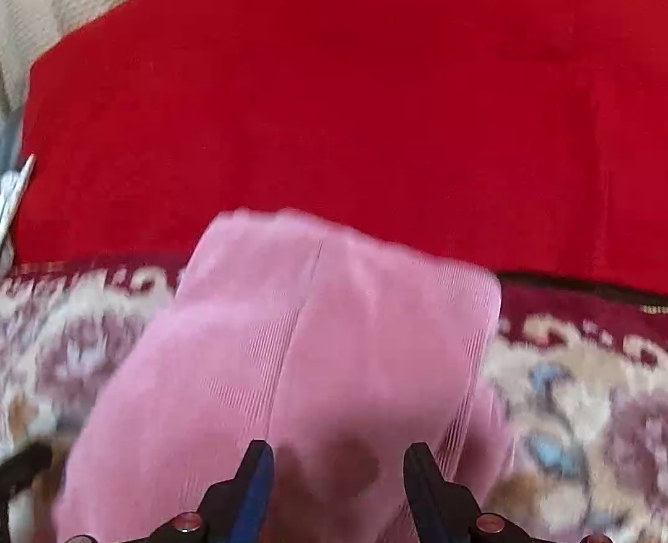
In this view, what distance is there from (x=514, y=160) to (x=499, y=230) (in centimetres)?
8.3

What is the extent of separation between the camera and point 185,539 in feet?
0.194

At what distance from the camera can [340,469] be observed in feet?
0.414

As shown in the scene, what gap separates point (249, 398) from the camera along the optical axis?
0.145 meters

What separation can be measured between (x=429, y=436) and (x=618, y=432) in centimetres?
16.8

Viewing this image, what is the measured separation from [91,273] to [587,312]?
1.920 ft

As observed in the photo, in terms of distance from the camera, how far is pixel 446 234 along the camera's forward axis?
39.3 cm

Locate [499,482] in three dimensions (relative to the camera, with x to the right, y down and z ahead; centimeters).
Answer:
(9.8, 11.8, 18.0)

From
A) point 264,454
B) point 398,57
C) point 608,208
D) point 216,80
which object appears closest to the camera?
point 264,454

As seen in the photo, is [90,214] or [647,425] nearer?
[647,425]

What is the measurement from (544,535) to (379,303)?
15.8 cm

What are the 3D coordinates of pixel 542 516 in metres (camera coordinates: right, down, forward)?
(0.119, 0.130, 0.156)

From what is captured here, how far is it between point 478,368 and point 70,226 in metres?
0.662

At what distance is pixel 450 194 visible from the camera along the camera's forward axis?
0.393 m

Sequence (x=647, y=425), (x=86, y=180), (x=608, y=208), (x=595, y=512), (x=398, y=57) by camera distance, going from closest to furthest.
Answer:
(x=595, y=512), (x=647, y=425), (x=608, y=208), (x=398, y=57), (x=86, y=180)

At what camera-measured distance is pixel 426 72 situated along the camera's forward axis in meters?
0.404

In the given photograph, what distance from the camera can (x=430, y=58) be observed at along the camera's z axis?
402 mm

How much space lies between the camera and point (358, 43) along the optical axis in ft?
1.403

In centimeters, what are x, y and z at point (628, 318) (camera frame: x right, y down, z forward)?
(29.3, 3.0, 29.6)

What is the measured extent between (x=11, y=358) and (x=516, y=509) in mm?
492

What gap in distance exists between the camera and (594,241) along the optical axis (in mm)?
337

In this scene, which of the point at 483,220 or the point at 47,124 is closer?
the point at 483,220

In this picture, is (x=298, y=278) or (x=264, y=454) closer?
(x=264, y=454)
